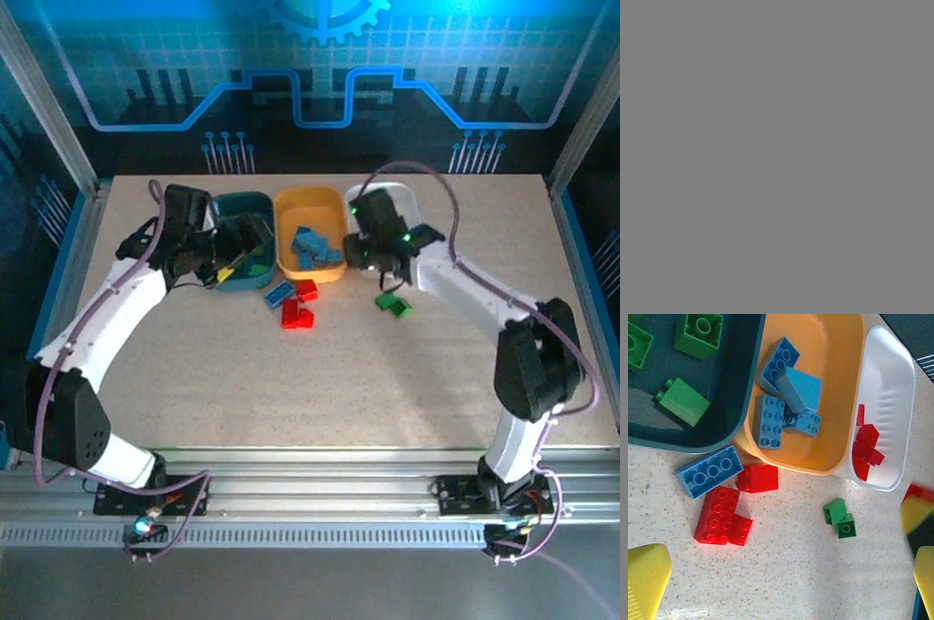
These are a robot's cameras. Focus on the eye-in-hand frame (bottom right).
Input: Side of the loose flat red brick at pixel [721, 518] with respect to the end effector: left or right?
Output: left
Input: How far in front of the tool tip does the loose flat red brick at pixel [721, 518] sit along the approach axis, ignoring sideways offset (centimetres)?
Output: 15 cm
